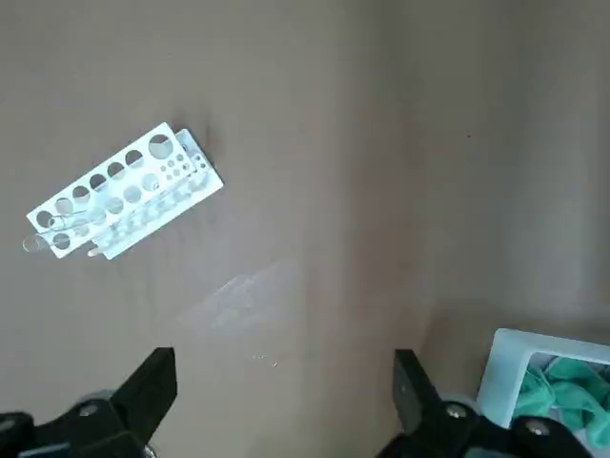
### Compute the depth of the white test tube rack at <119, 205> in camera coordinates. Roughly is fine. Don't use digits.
Four hundred sixty-nine millimetres.

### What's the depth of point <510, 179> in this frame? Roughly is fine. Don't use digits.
Five hundred sixty-six millimetres.

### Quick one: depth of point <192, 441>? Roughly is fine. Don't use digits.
Six hundred forty-seven millimetres.

